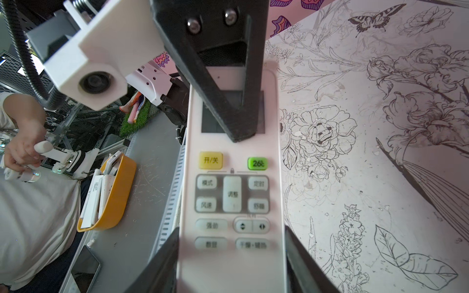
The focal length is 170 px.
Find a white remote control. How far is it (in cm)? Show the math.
Location: (232, 232)
Edges: (183, 180), (280, 180)
Size in pixels = 280 − 183 = 97 px
True size ≈ 5.1 cm
Distance = focal length × true size / size in pixels = 170 × 5.1 / 97 = 8.9 cm
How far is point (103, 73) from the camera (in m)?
0.108
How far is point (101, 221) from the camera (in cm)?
47.9
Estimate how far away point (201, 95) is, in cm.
9.0
